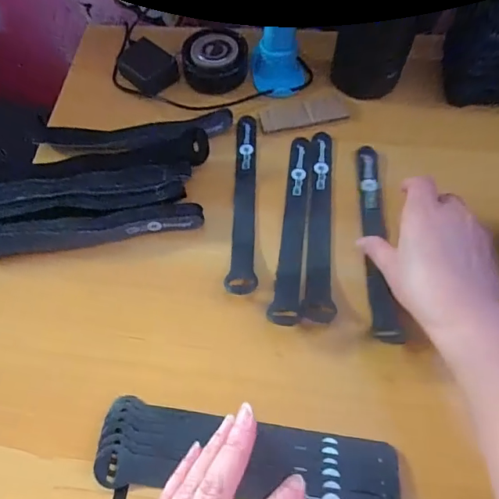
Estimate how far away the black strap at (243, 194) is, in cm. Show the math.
Edges: (241, 116), (241, 294)
Real size ≈ 16.2 cm
Apparent size = 294 − 116 = 178 px
Focal length ≈ 450 px
Distance = focal length × real size ÷ apparent size = 450 × 16.2 ÷ 178 = 41.0 cm
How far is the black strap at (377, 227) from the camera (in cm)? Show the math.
Edges: (361, 147), (389, 342)
Real size ≈ 17.1 cm
Apparent size = √((389 − 361)² + (342 − 147)²) = 197 px
Distance = focal length × real size ÷ apparent size = 450 × 17.1 ÷ 197 = 39.1 cm
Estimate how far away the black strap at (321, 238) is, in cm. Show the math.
Edges: (319, 132), (319, 323)
Real size ≈ 16.7 cm
Apparent size = 323 − 132 = 191 px
Distance = focal length × real size ÷ apparent size = 450 × 16.7 ÷ 191 = 39.3 cm
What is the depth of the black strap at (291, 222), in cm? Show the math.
Edges: (296, 138), (284, 326)
Real size ≈ 16.4 cm
Apparent size = √((296 − 284)² + (326 − 138)²) = 188 px
Distance = focal length × real size ÷ apparent size = 450 × 16.4 ÷ 188 = 39.3 cm
